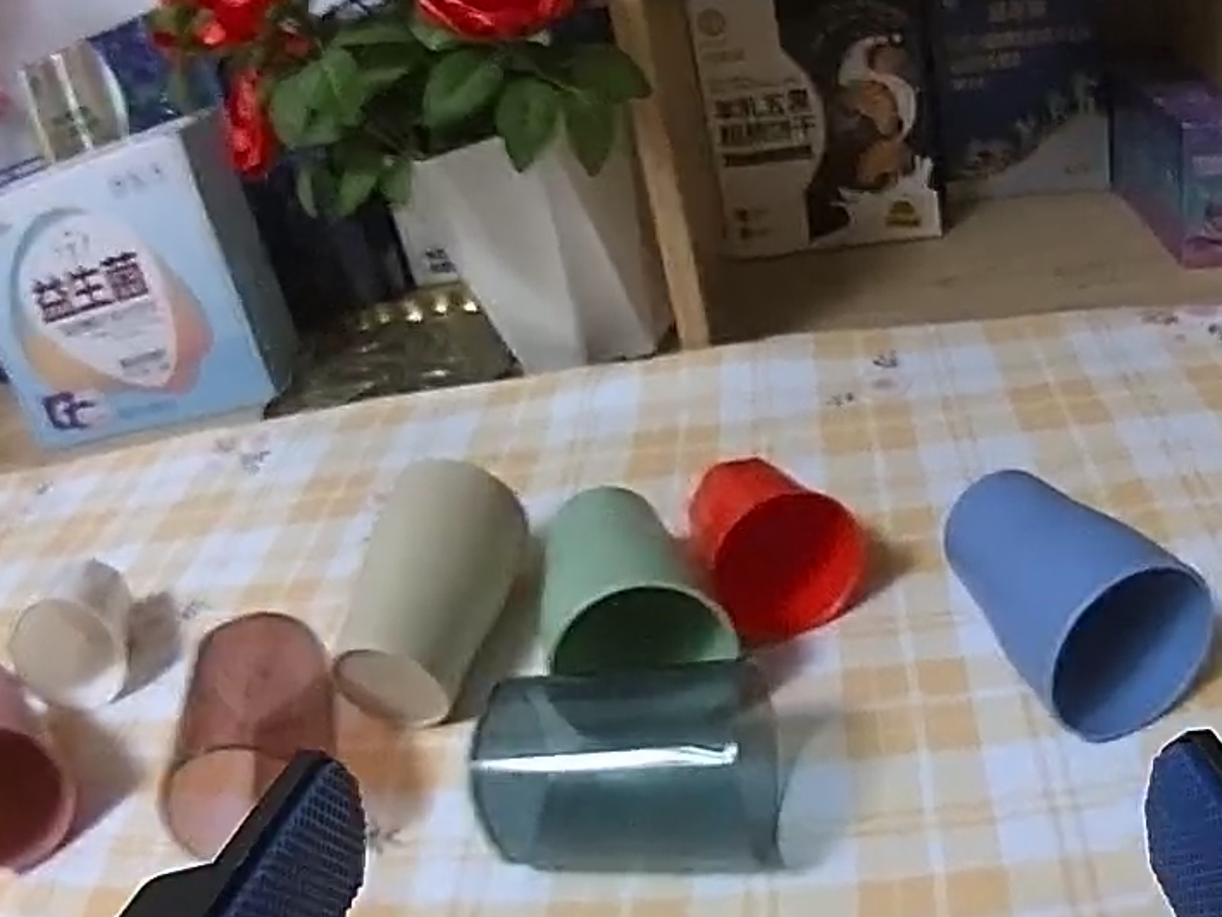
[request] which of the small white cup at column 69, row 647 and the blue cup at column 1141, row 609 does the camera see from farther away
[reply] I'd go with the small white cup.
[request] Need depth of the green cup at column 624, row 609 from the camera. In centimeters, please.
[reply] About 41.0 cm from the camera.
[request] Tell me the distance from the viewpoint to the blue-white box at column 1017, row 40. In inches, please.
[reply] The camera is 32.0 in from the blue-white box at column 1017, row 40.
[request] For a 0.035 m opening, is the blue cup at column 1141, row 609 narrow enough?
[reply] no
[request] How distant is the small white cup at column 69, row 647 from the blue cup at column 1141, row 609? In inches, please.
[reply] 19.9 in
